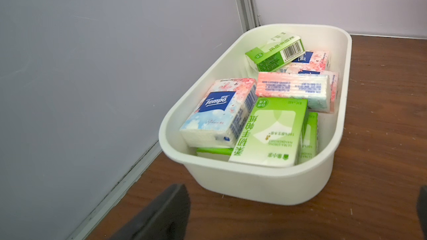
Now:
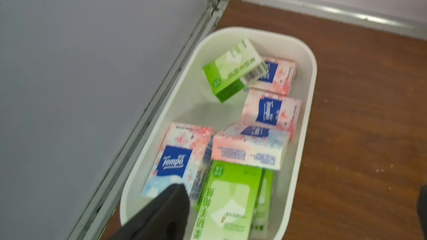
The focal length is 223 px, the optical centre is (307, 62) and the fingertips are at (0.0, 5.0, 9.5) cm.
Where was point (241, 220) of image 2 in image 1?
[287, 137]
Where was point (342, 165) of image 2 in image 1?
[391, 131]
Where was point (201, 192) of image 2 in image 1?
[243, 124]
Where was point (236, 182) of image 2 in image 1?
[281, 109]
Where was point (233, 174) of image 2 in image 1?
[278, 104]
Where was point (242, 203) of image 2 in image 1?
[288, 123]
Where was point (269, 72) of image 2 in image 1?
[305, 56]
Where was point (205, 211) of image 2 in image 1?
[247, 132]
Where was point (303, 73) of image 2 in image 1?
[337, 57]
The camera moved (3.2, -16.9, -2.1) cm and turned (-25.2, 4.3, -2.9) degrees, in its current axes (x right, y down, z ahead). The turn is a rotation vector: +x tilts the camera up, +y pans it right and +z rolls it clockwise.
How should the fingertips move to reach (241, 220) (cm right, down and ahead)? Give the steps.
Match in image 1: (287, 137)
Lens distortion: small
Corrected for the turn = (287, 137) rotated by (25.2, -4.3, 2.9) degrees = (270, 35)
Parallax in y = 35 − 220 = -185 px
Pixels from centre = 35 − 62 = -27 px
Depth = (focal length × move down − pixels from centre × move ahead) ÷ parallax = (223 × (-16.9) − (-27) × (-2.1)) ÷ (-185) = (-3768.7 − 56.7) ÷ (-185) = -3825.4 ÷ (-185) = 20.7 cm
Right of the camera ≈ -6.2 cm
Down from the camera ≈ 13.7 cm
Offset = (right, down, depth) − fingertips = (-6.2, 13.7, 20.7) − (0.0, 5.0, 9.5) = (-6.2, 8.7, 11.2) cm
Would closing now pinch that exact spot? no
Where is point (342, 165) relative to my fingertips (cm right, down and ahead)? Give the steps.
Match in image 1: (391, 131)
Lens distortion: small
Corrected for the turn = (391, 131) rotated by (25.2, -4.3, 2.9) degrees = (368, 34)
Parallax in y = 34 − 165 = -131 px
Pixels from centre = 34 − 62 = -28 px
Depth = (focal length × move down − pixels from centre × move ahead) ÷ parallax = (223 × (-16.9) − (-28) × (-2.1)) ÷ (-131) = (-3768.7 − 58.8) ÷ (-131) = -3827.5 ÷ (-131) = 29.2 cm
Right of the camera ≈ 4.5 cm
Down from the camera ≈ 12.5 cm
Offset = (right, down, depth) − fingertips = (4.5, 12.5, 29.2) − (0.0, 5.0, 9.5) = (4.5, 7.5, 19.7) cm
Would closing now pinch that exact spot? no
